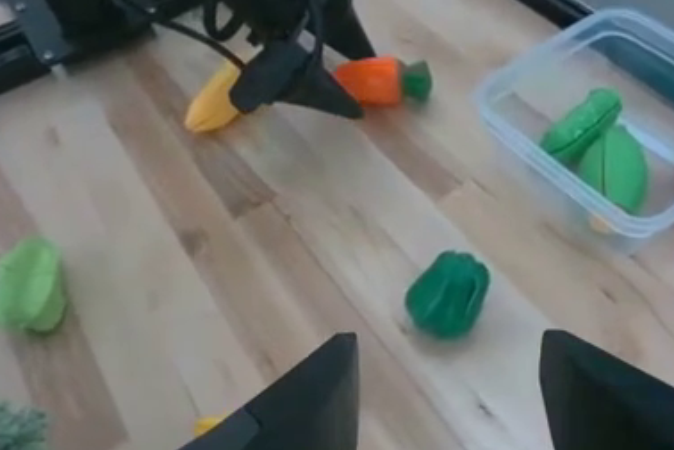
1. Along the gripper's pointing direction, would the green pea pod @ (614,163) lie beyond a 0.2m advance? Write 1 for yes and 0 for no.
1
2. In which direction and by how much should the end effector translate sideways to align with the green pea pod @ (614,163)? Measure in metres. Use signs: + is right.
+0.137
